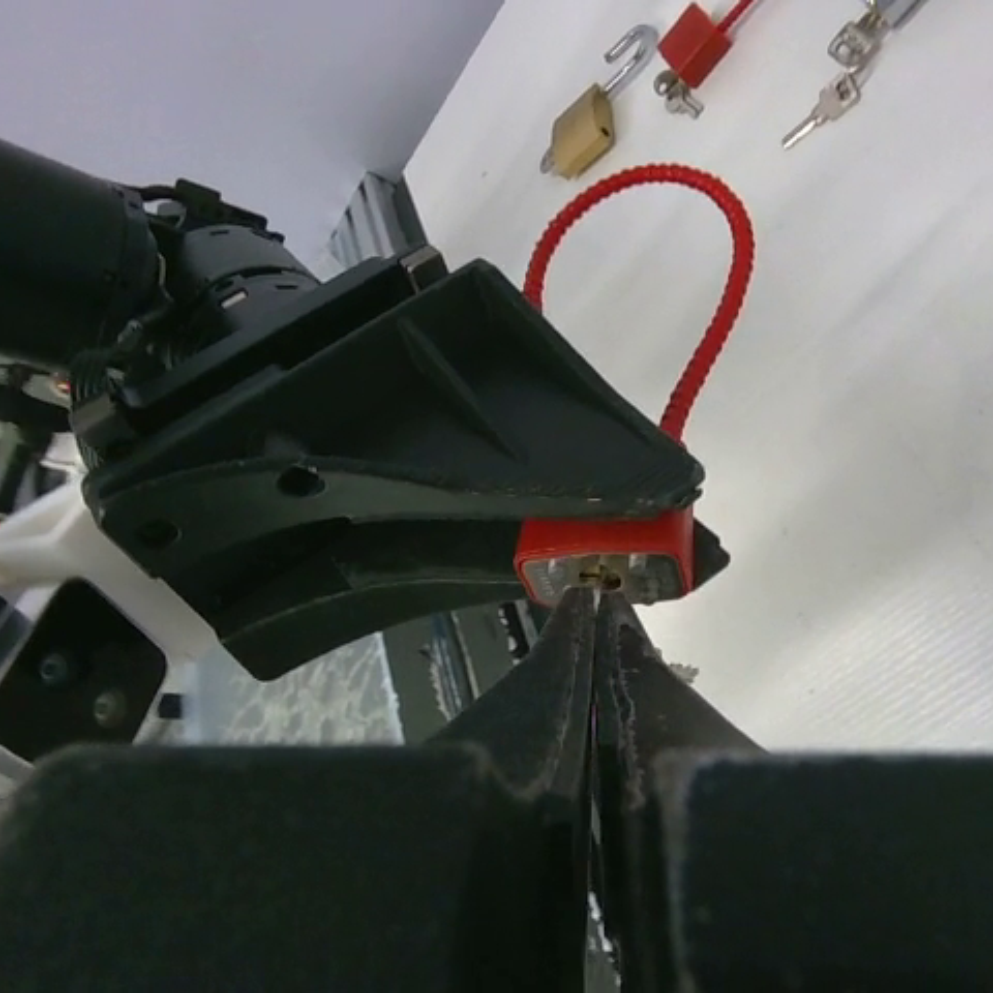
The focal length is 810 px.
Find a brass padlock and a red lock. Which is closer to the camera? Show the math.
Brass padlock: at (584, 129), depth ≈ 49.4 cm
Red lock: at (694, 46), depth ≈ 43.4 cm
Depths: 43.4 < 49.4
Closer to the camera: red lock
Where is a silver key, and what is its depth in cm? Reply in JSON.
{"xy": [840, 94], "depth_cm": 36.8}
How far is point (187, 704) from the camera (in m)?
0.84
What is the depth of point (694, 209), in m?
0.43
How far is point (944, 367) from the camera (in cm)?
30.7
